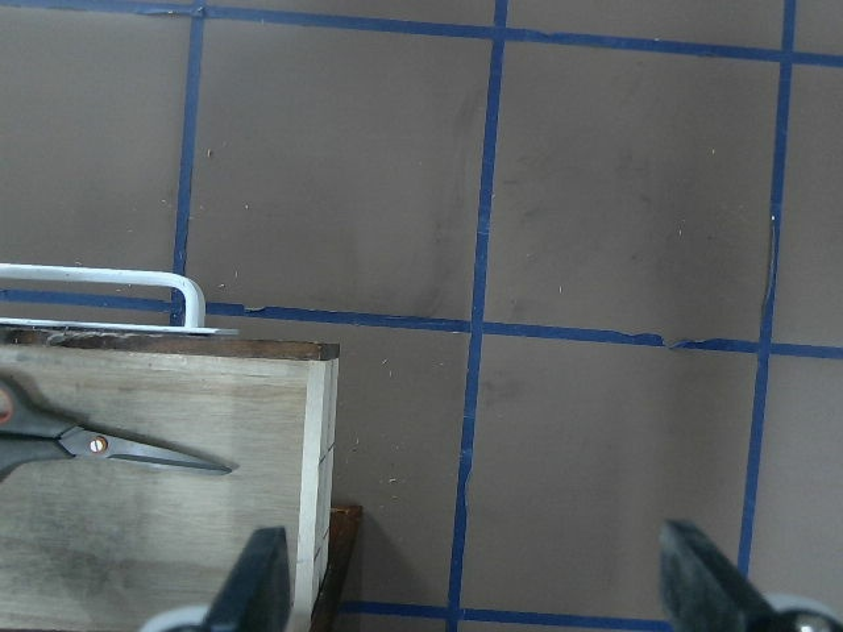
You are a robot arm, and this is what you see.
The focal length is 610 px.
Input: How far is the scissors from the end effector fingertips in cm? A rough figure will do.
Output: 32
